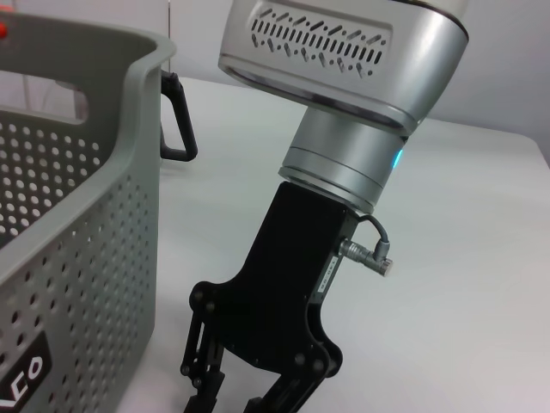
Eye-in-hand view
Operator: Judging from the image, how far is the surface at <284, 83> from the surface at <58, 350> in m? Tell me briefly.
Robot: I'd say 0.143 meters.
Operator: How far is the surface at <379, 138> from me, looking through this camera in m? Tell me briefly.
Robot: About 0.241 meters from the camera.
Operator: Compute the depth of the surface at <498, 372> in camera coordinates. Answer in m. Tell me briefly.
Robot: 0.364 meters or so.
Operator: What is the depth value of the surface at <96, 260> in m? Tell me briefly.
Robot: Estimated at 0.232 meters.
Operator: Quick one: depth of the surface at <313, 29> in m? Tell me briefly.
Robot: Somewhere near 0.218 meters.
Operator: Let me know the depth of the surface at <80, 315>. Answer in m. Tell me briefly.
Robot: Around 0.225 meters.
